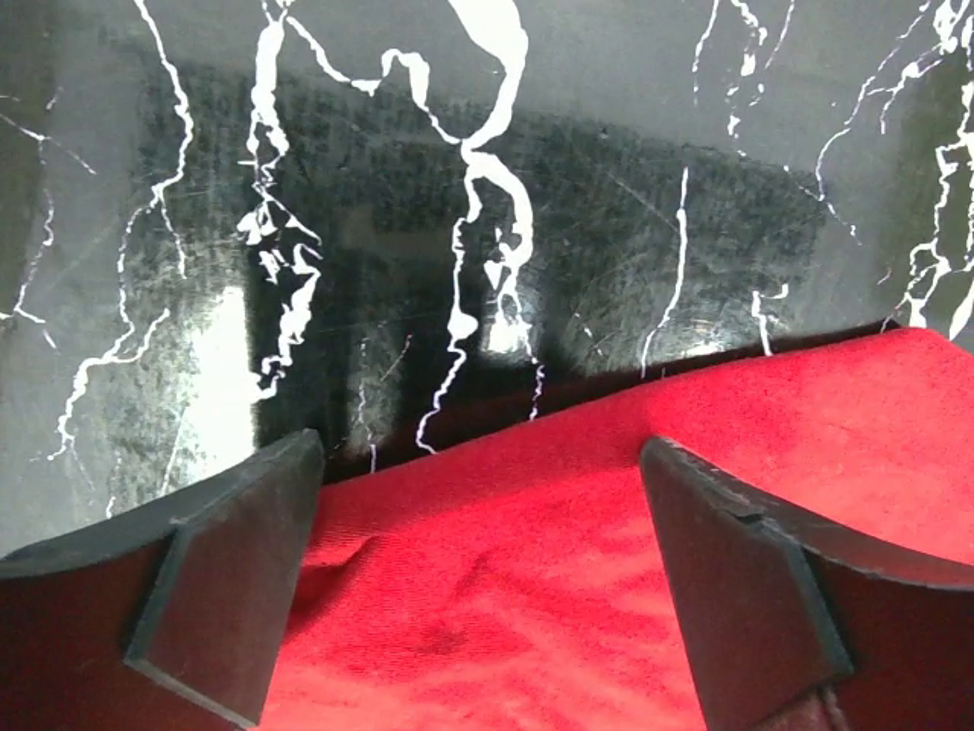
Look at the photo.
**Question:** What's the spacing between the jaw tips and the red cloth at pixel <481, 587> in millimeters? Reply in plain English.
**Answer:** 41 mm.

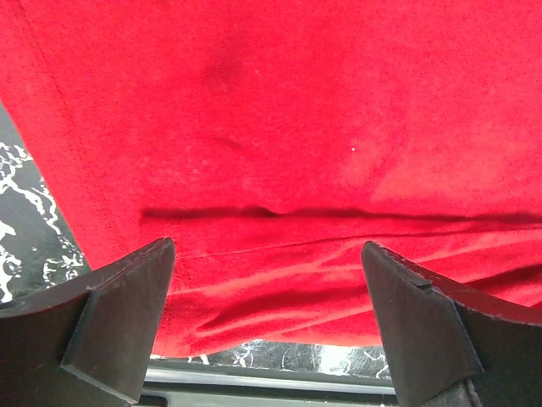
**Question:** What's the spacing between the jaw tips and the red cloth at pixel <268, 133> in millimeters? Reply in plain English.
**Answer:** 74 mm.

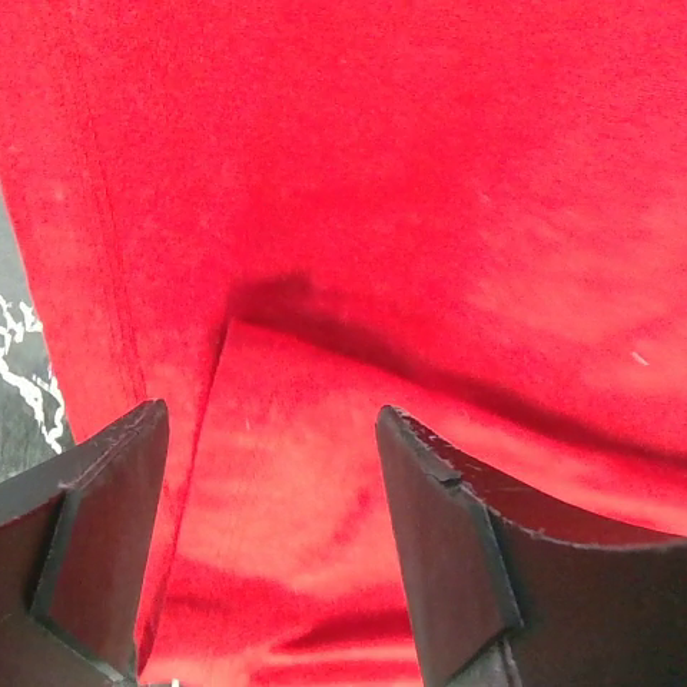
**Question:** What's the spacing between the jaw tips and the red cloth at pixel <457, 208> in millimeters? Reply in plain English.
**Answer:** 78 mm.

